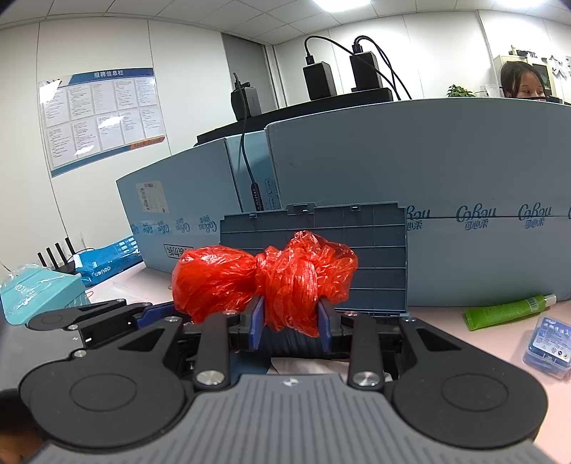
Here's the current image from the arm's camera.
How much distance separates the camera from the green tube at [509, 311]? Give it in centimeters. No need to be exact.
It's roughly 26 centimeters from the lens.
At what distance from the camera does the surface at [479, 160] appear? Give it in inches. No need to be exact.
That's 9 inches.
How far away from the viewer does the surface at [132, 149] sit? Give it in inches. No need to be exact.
The camera is 76 inches from the surface at [132, 149].
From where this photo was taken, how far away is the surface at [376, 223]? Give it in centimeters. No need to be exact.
24 centimeters or so.
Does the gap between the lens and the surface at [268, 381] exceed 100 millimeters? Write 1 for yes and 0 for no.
0
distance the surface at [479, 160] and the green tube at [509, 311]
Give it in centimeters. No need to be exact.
It's about 21 centimeters.
